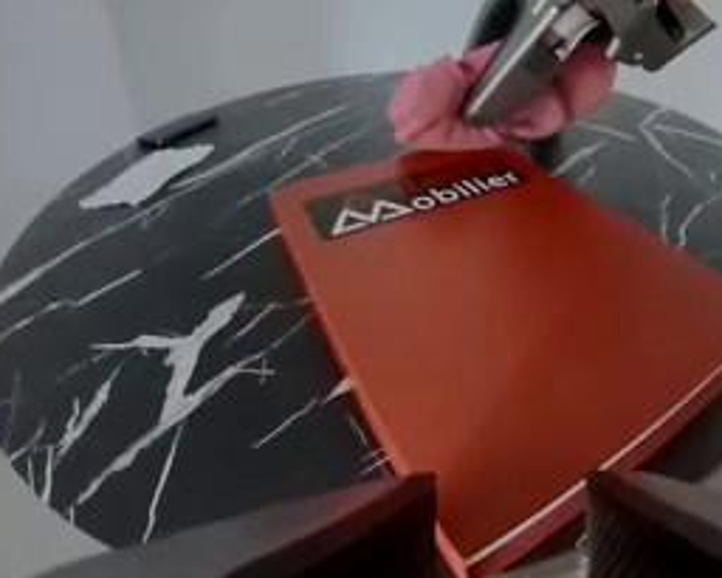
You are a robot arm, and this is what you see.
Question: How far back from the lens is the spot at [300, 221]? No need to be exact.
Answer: approx. 26 cm

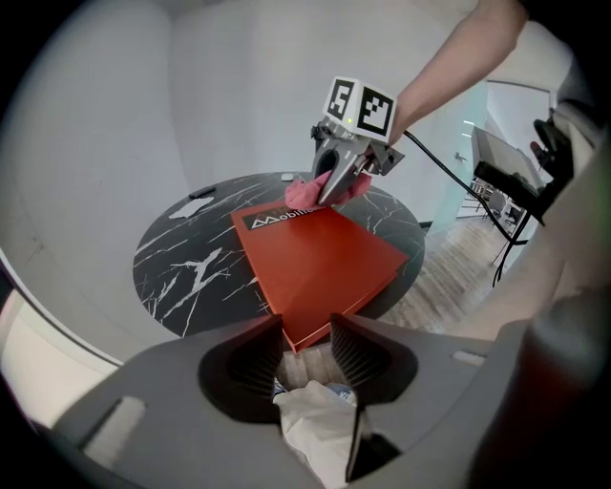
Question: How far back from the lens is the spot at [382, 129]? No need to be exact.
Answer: approx. 14 cm

